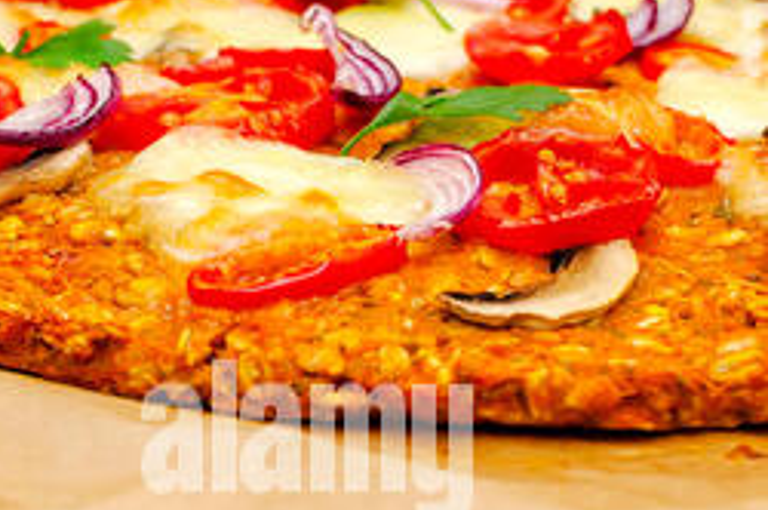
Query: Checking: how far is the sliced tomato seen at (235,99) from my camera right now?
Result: Roughly 19.2 in
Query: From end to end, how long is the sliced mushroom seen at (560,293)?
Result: Roughly 1.3 in
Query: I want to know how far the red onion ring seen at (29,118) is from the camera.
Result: Roughly 18.3 in
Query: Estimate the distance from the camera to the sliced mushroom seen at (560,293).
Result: Roughly 16.6 in
